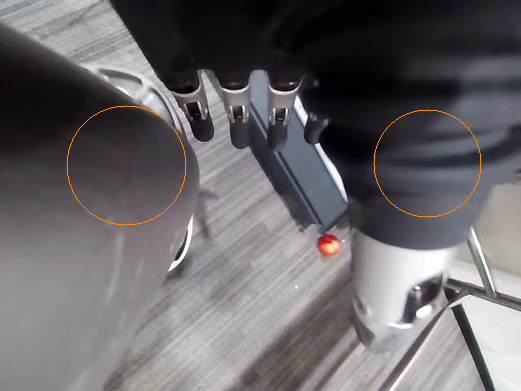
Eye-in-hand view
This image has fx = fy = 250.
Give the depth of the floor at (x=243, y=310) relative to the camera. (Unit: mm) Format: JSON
{"estimate_mm": 663}

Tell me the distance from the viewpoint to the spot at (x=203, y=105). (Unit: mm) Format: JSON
{"estimate_mm": 142}

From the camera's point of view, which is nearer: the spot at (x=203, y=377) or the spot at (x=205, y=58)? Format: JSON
{"estimate": "spot at (x=205, y=58)"}

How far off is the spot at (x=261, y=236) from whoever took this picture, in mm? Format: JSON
{"estimate_mm": 677}

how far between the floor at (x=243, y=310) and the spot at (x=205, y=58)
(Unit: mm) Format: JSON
{"estimate_mm": 671}

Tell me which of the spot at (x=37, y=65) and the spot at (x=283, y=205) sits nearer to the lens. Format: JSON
{"estimate": "spot at (x=37, y=65)"}

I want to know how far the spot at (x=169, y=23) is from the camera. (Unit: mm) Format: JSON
{"estimate_mm": 71}

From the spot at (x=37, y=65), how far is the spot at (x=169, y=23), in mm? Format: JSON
{"estimate_mm": 39}

